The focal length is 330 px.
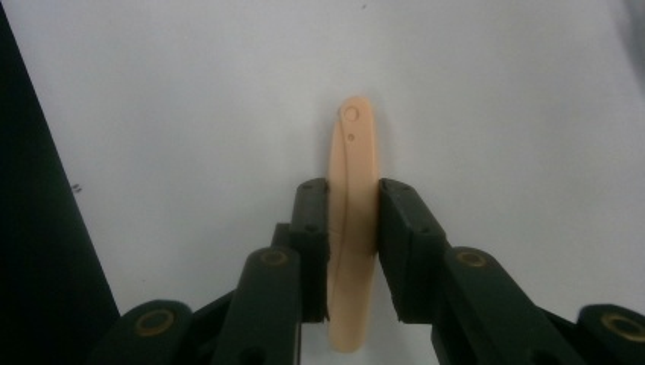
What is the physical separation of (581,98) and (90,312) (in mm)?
188

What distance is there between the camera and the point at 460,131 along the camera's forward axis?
0.377ft

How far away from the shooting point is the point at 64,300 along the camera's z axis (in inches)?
4.52

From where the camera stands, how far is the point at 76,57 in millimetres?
114

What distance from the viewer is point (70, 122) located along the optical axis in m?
0.114

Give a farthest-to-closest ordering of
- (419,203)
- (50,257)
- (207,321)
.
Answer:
(50,257)
(419,203)
(207,321)

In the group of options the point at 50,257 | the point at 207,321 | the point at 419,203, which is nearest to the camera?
the point at 207,321

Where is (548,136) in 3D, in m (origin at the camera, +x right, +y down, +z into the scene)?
(0.079, -0.016, 0.115)

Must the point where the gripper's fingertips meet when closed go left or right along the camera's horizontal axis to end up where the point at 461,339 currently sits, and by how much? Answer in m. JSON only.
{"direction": "right", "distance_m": 0.017}

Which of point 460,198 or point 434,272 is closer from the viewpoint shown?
point 434,272

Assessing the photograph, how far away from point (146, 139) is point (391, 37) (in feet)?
0.302

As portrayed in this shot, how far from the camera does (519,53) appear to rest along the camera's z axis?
0.115 meters

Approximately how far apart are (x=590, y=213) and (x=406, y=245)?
90 mm

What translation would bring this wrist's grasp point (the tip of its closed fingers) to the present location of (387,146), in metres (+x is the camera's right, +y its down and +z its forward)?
(0.014, -0.019, 0.002)

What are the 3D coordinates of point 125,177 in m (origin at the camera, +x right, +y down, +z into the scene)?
(-0.068, -0.002, 0.115)

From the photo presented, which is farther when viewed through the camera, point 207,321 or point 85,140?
point 85,140

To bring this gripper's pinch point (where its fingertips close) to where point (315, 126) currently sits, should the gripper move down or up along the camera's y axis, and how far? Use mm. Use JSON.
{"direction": "up", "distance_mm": 26}

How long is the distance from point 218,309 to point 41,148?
100 millimetres

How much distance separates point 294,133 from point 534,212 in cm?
8.9

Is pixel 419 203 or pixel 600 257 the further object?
pixel 600 257

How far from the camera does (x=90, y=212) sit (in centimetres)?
11.5

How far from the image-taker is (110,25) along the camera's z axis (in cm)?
11.4

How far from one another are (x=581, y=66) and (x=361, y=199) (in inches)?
3.79

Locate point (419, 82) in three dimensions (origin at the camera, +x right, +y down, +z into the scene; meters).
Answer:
(0.034, -0.035, 0.114)

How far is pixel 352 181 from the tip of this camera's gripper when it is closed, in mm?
27

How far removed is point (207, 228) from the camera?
115 millimetres

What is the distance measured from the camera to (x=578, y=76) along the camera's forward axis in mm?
115
